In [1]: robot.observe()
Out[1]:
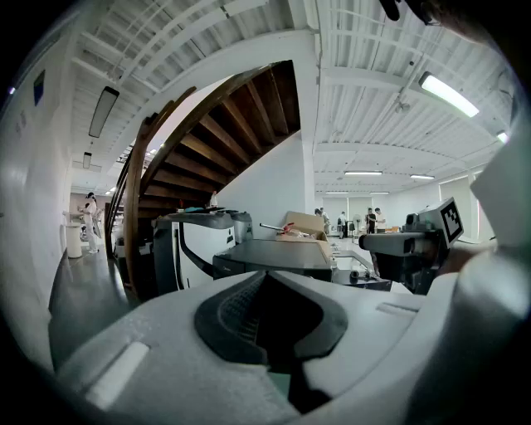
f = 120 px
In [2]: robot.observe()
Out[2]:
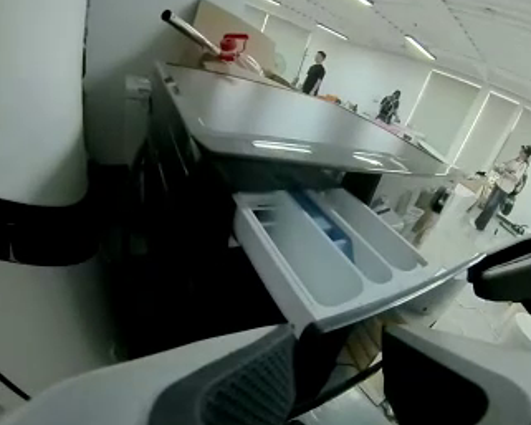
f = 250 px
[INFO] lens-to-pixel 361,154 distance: 0.31 metres.
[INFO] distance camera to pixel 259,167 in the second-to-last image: 2.14 metres.
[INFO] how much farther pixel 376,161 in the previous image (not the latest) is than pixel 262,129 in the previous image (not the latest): 1.19 metres.
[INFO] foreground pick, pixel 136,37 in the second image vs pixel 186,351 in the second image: Pixel 186,351 in the second image.
